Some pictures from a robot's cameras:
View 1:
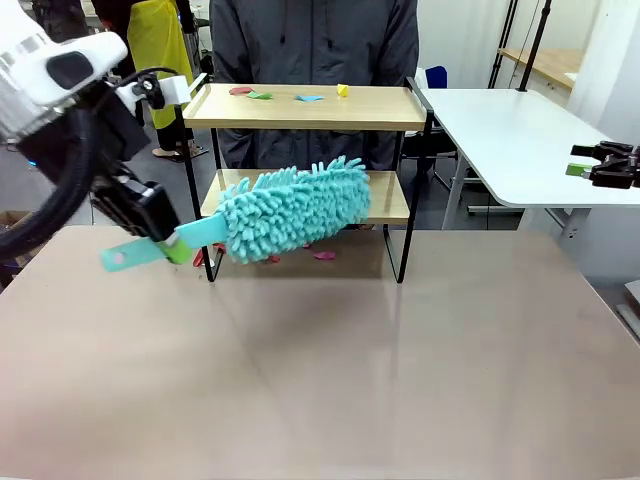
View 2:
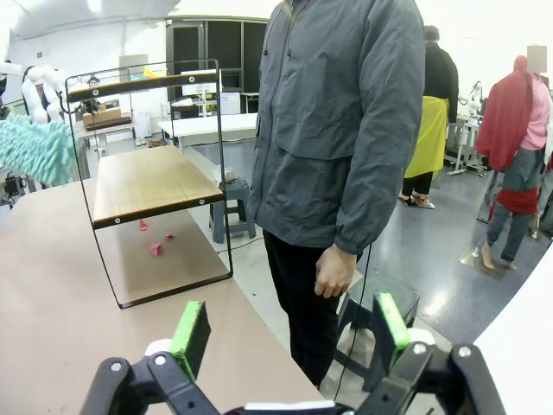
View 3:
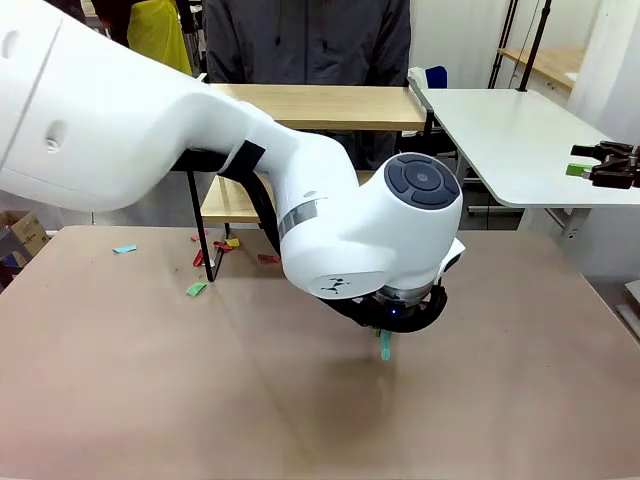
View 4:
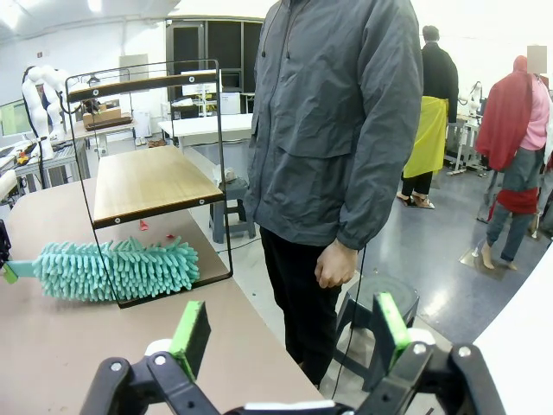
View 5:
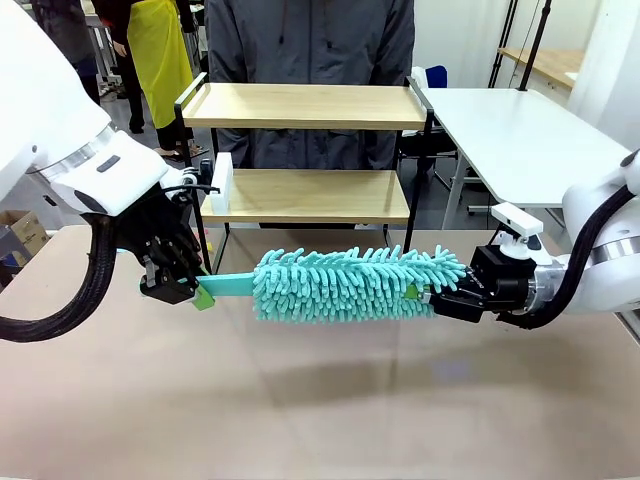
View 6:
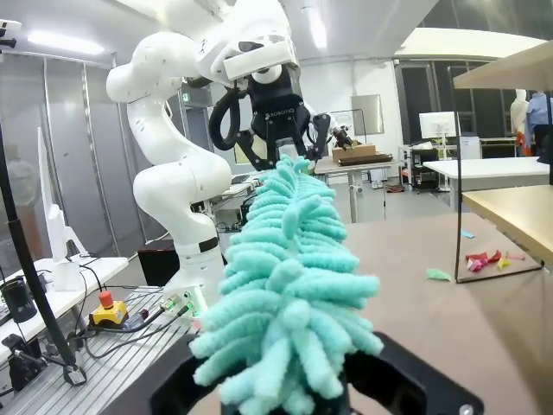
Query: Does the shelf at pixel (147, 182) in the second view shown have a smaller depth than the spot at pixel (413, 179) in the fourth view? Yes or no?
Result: Yes
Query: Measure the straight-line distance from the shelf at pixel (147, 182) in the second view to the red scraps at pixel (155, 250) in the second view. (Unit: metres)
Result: 0.16 m
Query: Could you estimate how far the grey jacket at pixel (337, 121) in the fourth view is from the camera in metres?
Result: 0.57 m
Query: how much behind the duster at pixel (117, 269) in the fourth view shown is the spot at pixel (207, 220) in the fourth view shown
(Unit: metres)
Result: 2.22 m
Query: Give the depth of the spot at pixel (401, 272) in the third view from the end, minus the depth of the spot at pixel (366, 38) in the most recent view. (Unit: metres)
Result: -2.71 m
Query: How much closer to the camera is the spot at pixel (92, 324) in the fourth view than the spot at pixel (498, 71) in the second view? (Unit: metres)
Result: 3.95 m
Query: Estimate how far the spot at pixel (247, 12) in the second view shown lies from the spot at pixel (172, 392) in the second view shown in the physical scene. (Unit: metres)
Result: 8.01 m
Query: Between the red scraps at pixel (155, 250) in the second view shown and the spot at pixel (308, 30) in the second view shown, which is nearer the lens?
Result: The spot at pixel (308, 30) in the second view shown
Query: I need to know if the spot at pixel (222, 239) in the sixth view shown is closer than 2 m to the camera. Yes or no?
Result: No
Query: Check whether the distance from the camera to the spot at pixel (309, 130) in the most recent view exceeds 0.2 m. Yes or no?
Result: Yes
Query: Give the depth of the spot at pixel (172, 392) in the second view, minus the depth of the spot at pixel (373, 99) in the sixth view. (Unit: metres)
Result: -6.12 m
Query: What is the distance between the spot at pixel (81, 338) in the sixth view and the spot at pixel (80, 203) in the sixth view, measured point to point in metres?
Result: 3.55 m
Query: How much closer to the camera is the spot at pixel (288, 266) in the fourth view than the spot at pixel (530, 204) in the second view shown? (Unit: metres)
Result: 0.83 m
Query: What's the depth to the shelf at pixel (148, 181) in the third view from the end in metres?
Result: 0.52 m
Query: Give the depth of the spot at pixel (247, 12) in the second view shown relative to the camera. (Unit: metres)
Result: 6.36 m
